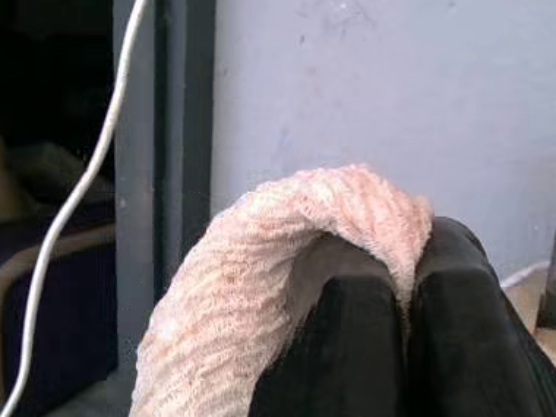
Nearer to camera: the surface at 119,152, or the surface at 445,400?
The surface at 445,400.
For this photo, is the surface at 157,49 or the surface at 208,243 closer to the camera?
The surface at 208,243.
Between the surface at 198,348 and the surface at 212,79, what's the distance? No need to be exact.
Roughly 58 cm.
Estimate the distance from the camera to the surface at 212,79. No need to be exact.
Roughly 65 cm.
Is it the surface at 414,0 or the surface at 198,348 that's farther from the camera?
The surface at 414,0.
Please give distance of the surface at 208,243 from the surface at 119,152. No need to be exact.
Roughly 56 cm.
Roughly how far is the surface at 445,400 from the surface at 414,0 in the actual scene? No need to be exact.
Roughly 55 cm.
